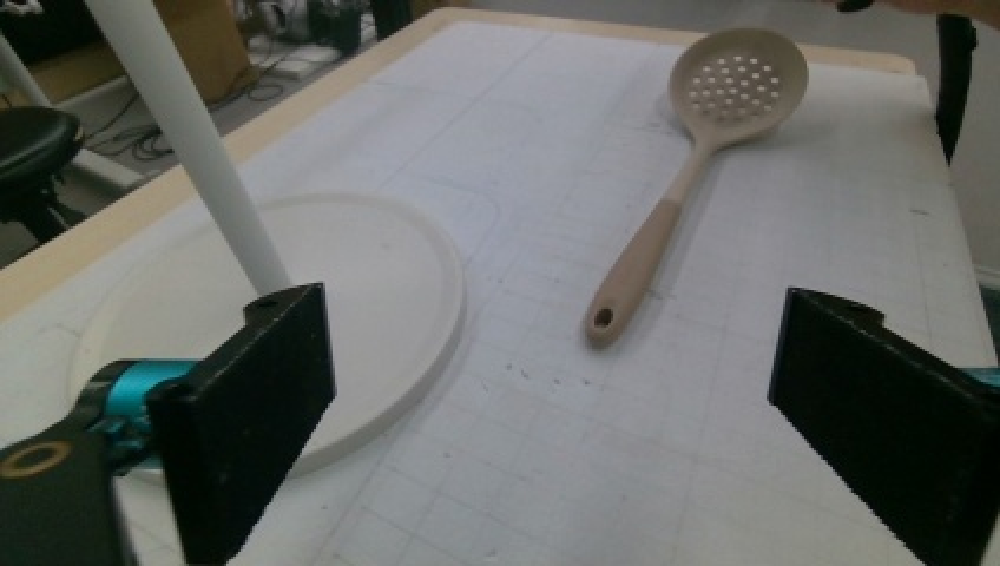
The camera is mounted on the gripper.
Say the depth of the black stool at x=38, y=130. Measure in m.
0.939
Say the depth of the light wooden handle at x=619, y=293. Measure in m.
0.274
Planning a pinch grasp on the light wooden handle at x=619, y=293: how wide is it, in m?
0.022
